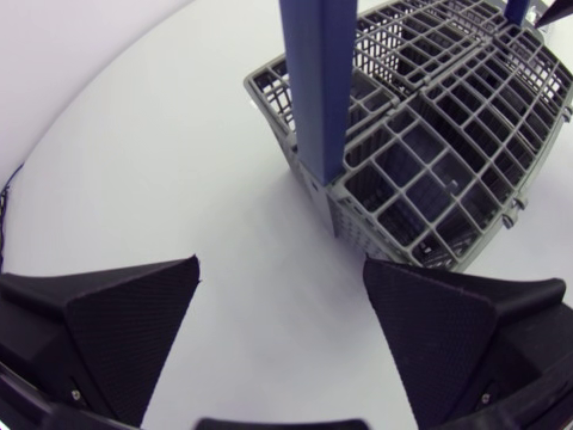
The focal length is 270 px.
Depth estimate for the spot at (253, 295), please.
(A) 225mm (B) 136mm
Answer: A
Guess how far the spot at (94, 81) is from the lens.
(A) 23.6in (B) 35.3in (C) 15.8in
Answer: C
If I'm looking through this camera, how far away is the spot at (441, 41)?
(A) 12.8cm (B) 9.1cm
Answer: A
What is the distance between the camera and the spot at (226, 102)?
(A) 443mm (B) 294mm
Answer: B
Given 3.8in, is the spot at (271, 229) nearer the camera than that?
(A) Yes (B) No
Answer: B
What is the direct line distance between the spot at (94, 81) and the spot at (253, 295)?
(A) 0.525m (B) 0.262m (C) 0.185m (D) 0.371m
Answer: A
